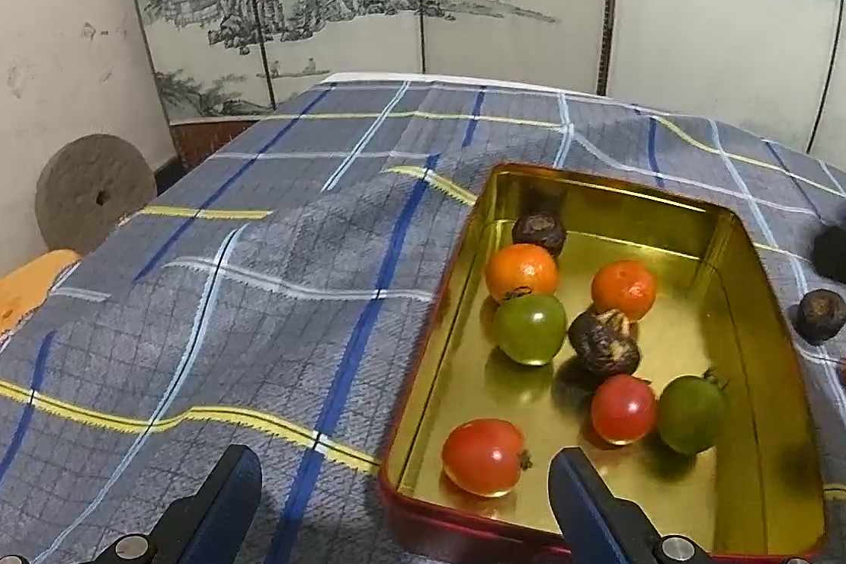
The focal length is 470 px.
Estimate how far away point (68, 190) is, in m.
1.136
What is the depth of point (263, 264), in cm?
27.7
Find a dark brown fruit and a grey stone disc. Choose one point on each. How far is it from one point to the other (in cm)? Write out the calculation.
Dark brown fruit: pixel (543, 229), depth ≈ 28.0 cm
Grey stone disc: pixel (97, 177), depth ≈ 122.5 cm
Gap across the image ≈ 115.3 cm
Depth gap = 122.5 − 28.0 = 94.5 cm
Total distance = √(gap across the image² + depth gap²) = √(115.3² + 94.5²) = 149.1 cm
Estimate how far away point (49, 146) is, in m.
1.087
